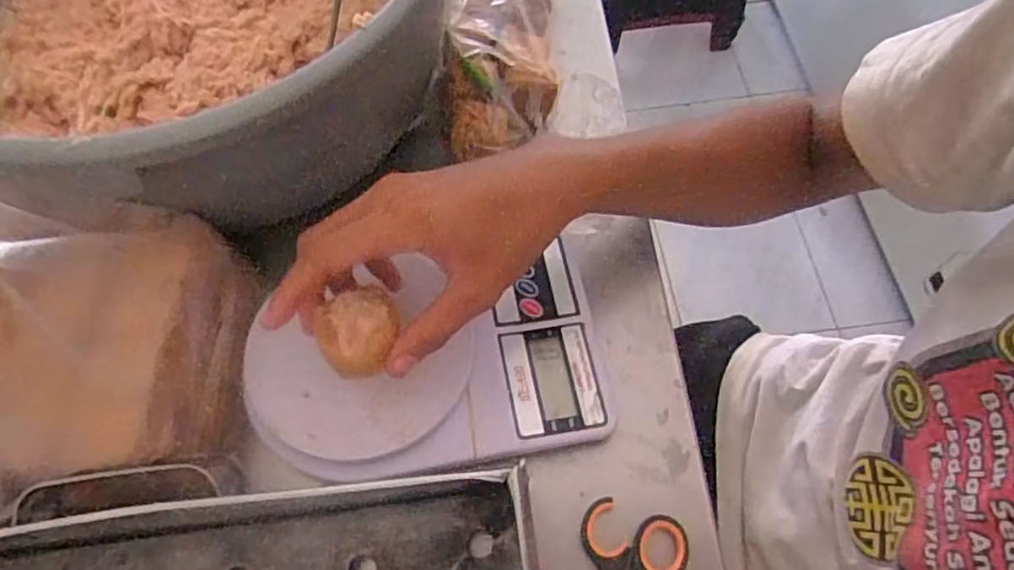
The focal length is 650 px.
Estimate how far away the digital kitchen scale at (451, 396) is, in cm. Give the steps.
Opposite edges: (244, 392), (593, 331)
True span ≈ 22.2 cm
Span in the image = √((593 − 244)² + (392 − 331)²) = 354 px
Distance from the camera = focal length × true span ÷ span in the image = 650 × 22.2 ÷ 354 = 40.8 cm
